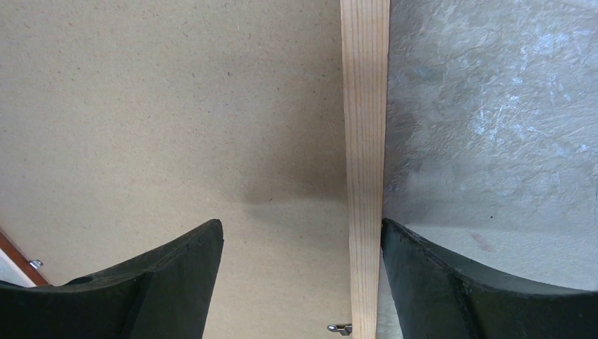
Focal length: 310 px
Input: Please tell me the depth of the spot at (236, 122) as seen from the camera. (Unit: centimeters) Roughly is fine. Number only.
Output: 14
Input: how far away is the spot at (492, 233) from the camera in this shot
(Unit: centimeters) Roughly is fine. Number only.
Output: 14
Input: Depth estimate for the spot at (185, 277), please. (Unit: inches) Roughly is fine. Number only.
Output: 4
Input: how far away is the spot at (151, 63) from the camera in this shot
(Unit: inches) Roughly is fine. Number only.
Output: 5
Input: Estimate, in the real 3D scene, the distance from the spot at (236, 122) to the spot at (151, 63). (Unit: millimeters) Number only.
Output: 44
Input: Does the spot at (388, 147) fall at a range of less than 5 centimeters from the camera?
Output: no
